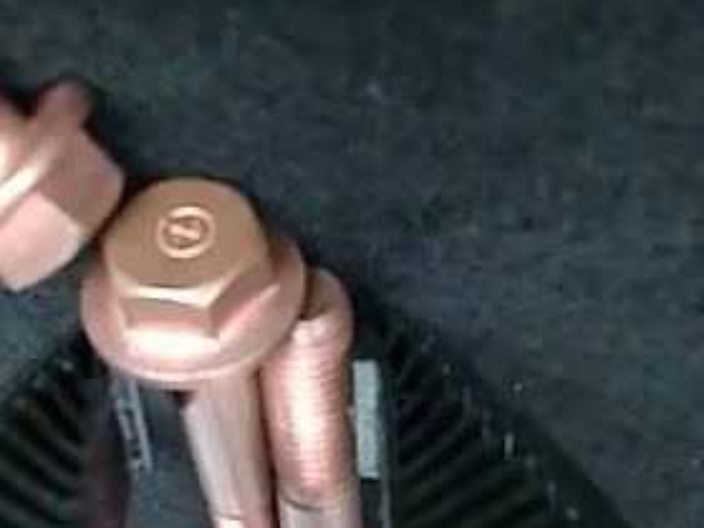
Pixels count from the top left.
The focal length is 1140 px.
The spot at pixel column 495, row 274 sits 122 millimetres from the camera.
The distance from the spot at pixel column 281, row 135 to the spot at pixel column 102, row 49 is 19 millimetres.
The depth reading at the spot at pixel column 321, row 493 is 127 millimetres.
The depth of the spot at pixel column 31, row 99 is 116 millimetres.
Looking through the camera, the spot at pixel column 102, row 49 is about 110 millimetres away.
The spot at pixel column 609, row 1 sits 97 millimetres from the camera.
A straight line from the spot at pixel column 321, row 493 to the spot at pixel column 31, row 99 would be 52 millimetres long.
